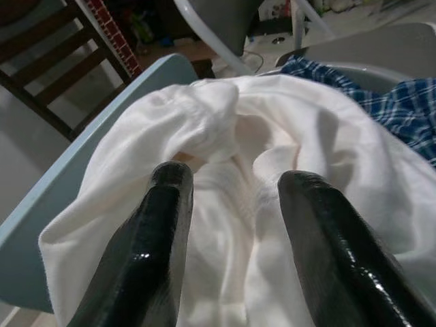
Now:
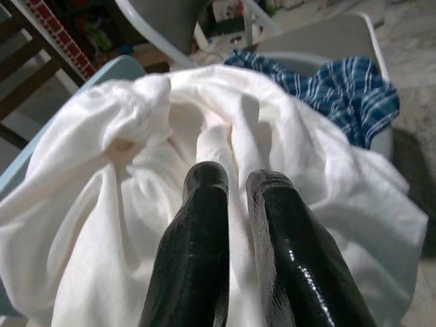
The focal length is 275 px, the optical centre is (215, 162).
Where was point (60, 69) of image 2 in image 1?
[106, 59]
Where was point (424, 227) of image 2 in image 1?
out of view
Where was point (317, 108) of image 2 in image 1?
[395, 133]
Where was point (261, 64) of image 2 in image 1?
[323, 74]
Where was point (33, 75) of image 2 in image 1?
[79, 63]
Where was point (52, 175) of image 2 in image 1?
[109, 189]
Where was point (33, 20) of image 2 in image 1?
[86, 9]
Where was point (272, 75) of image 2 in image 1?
[337, 88]
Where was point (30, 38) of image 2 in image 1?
[81, 27]
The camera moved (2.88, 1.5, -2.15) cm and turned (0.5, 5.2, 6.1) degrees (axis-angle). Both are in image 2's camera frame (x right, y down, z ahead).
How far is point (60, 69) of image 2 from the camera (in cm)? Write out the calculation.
Same point in image 1: (106, 59)
Lens distortion: small
Corrected for the turn = (106, 59) rotated by (-0.5, -5.2, -6.1) degrees = (66, 71)
Parallax in x = 66 - 60 = 6 px, too small to triangulate
Estimated depth ≈ 110.7 cm
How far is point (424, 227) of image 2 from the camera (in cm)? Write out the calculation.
Same point in image 1: out of view, so can't triangulate
Estimated depth ≈ 16.9 cm
